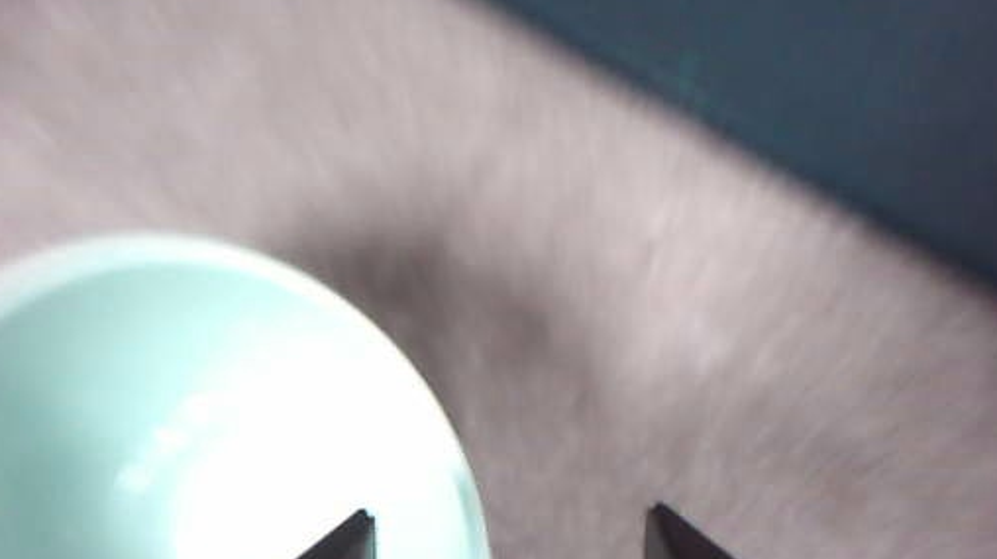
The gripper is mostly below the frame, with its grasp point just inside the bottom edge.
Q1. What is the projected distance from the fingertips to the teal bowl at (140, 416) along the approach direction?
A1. About 73 millimetres, forward only.

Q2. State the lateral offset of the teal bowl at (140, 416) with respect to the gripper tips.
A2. Probably 82 millimetres left.

